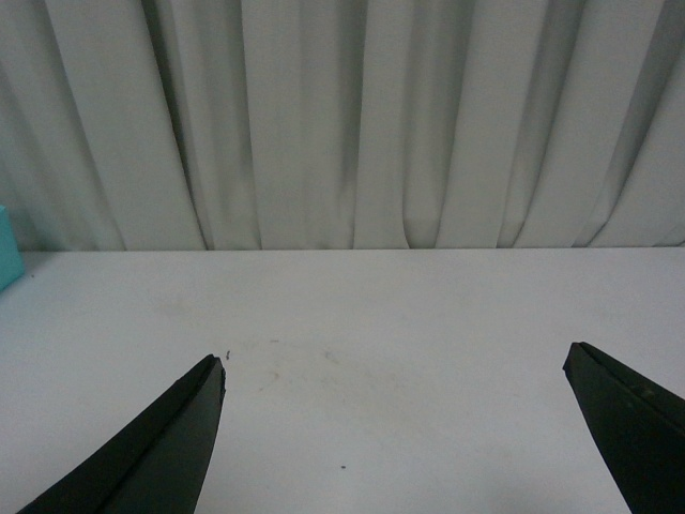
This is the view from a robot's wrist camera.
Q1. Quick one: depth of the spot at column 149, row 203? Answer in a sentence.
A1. Along the camera's viewing axis, the spot at column 149, row 203 is 55.7 centimeters out.

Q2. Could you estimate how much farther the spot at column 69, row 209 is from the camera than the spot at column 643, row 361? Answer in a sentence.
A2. From the viewpoint, the spot at column 69, row 209 is farther than the spot at column 643, row 361 by approximately 11.0 centimeters.

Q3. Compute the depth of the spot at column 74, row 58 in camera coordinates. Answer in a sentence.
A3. The image puts the spot at column 74, row 58 at a depth of 44.6 centimeters.

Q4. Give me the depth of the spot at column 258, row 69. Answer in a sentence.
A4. The scene depth at the spot at column 258, row 69 is 45.3 centimeters.

